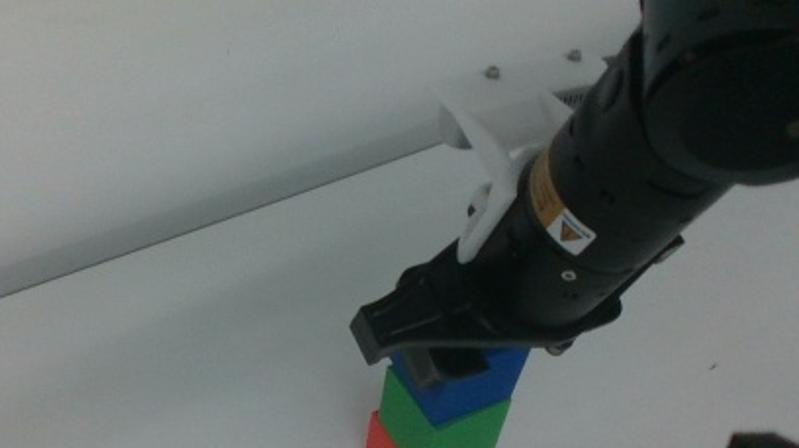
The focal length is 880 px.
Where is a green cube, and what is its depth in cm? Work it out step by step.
Position in the image: (441, 447)
Endpoints: (381, 417), (494, 447)
Size in the image = sqrt((494 - 381)^2 + (447 - 417)^2) = 117 px
Actual size: about 6.6 cm
Distance from the camera = focal length * actual size / size in the image = 880 * 6.6 / 117 = 49.6 cm
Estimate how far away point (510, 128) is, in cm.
34.3
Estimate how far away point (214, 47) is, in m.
0.644
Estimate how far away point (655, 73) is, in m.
0.241
